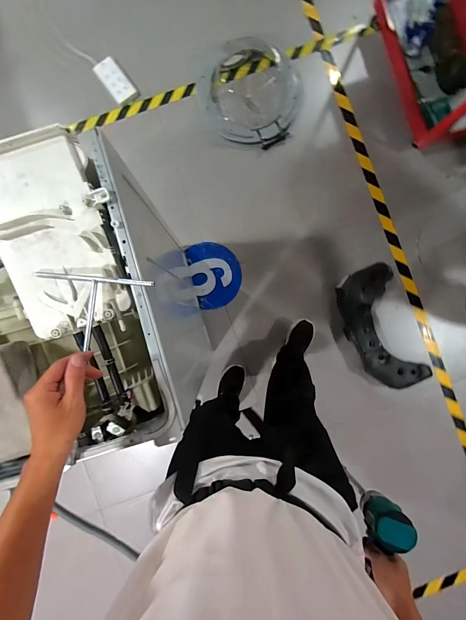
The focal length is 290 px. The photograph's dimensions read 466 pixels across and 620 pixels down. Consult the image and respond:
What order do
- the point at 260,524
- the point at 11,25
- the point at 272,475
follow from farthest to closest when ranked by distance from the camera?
the point at 11,25 → the point at 272,475 → the point at 260,524

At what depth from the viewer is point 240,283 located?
4.081 ft

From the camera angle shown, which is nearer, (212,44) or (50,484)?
(50,484)

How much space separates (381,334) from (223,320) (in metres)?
0.687

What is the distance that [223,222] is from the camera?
1265mm

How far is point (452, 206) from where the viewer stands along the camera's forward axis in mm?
1225

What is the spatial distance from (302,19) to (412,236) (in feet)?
3.432

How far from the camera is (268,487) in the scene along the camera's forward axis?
390 mm

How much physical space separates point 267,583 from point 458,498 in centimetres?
148.4

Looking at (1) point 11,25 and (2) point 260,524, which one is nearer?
(2) point 260,524

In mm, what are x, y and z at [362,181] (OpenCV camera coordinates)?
(552, -549, 1228)

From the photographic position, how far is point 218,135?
1220 mm

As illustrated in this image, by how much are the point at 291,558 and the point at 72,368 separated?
12.08 inches

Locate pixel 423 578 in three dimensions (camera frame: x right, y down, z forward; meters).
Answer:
(0.805, 1.136, 1.218)

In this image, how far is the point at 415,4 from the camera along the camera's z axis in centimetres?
111.4

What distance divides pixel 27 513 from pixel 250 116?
4.811ft

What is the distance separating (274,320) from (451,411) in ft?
2.764

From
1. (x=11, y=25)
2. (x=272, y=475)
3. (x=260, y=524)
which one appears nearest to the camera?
(x=260, y=524)

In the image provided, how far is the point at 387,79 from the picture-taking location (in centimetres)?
122.5

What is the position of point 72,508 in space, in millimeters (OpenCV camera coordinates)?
(-653, 809, 1174)

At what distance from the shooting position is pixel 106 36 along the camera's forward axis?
4.247 ft

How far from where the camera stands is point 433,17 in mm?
1122

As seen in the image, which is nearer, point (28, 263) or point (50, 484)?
point (50, 484)
